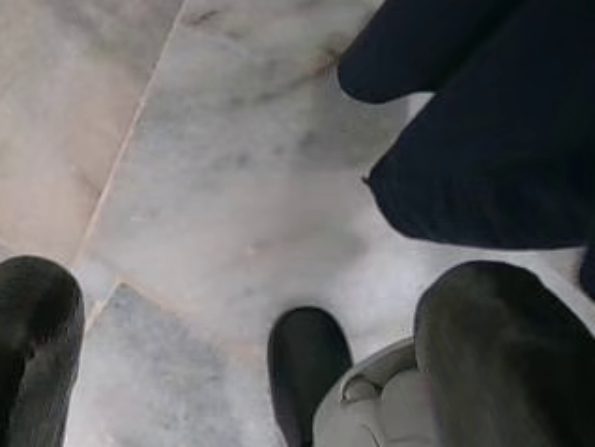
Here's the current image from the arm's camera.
**What's the distance from my viewpoint to point column 521, row 331 in cm? Return JSON.**
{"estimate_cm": 8.6}

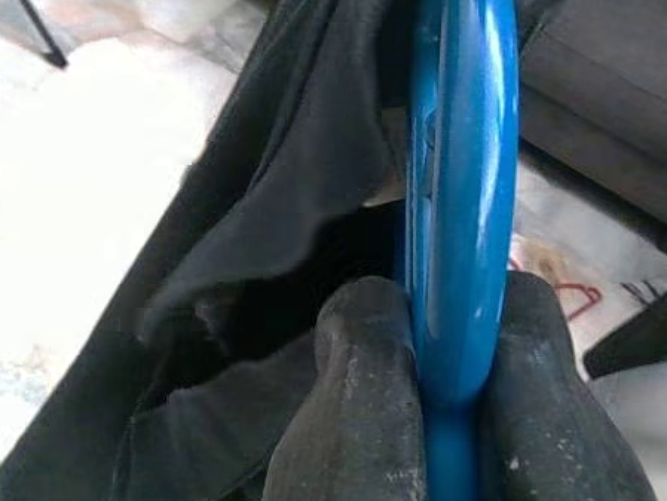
**What's the distance from my viewpoint to point column 210, row 23 in cm? Return JSON.**
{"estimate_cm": 135.5}

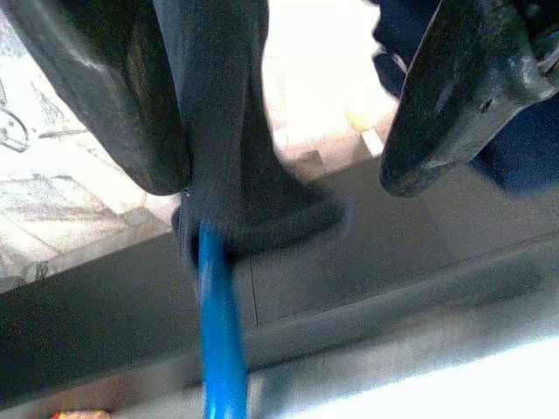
**What's the distance from my viewpoint to point column 17, row 92 in cm? Return JSON.**
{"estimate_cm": 80.5}

